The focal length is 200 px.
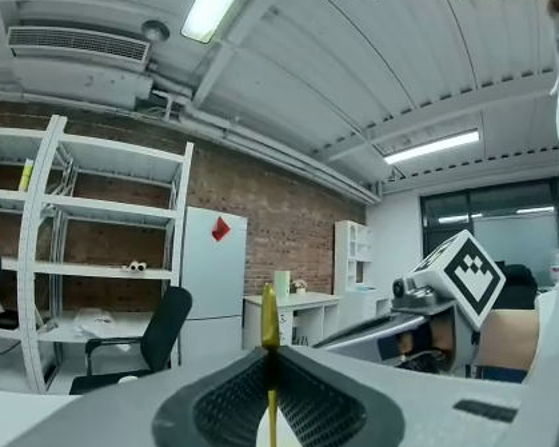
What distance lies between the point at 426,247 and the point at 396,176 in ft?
5.034

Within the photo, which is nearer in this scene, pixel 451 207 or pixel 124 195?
pixel 124 195

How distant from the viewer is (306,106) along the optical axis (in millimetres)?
2236

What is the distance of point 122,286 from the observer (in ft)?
4.878

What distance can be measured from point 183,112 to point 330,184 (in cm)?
252.1

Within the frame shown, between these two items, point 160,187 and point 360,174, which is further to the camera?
point 360,174

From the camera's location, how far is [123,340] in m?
0.845

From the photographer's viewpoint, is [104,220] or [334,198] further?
[334,198]

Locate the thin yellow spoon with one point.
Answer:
(270, 308)

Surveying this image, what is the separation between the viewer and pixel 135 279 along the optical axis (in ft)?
5.175

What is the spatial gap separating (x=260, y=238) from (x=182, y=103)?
1759 millimetres

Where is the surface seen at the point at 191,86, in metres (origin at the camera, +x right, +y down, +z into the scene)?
(-0.902, -1.487, 1.854)

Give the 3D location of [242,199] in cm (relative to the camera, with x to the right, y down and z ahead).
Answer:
(-46.0, -30.3, 248.1)

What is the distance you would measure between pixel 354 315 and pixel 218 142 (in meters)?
3.144

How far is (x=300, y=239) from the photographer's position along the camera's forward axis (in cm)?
303.6

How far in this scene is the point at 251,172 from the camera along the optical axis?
2.629m

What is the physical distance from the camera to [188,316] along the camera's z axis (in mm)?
1295

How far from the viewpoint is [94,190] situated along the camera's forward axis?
1446mm
